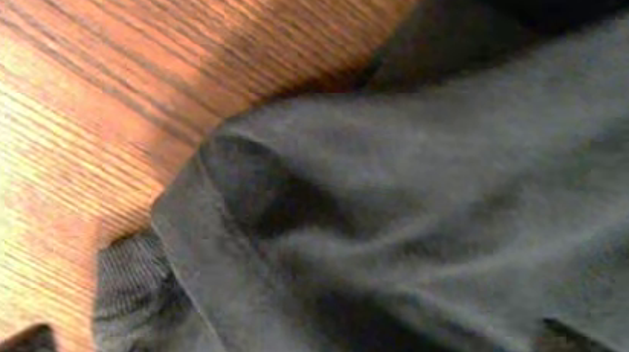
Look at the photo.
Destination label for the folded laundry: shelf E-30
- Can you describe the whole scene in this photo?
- A dark grey garment or piece of fabric lies in loose folds on a brown wooden surface with visible grain. A ribbed edge shows at the lower left, and small dark tips poke in at the bottom corners. The picture is somewhat blurry.
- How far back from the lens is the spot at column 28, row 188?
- Estimated at 141 mm.
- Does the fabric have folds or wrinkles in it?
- Yes, it does
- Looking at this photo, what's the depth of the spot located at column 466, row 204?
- Estimated at 145 mm.
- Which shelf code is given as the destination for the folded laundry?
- E-30
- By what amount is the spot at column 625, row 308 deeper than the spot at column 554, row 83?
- Estimated 25 mm.
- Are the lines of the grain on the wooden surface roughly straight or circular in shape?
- Roughly straight
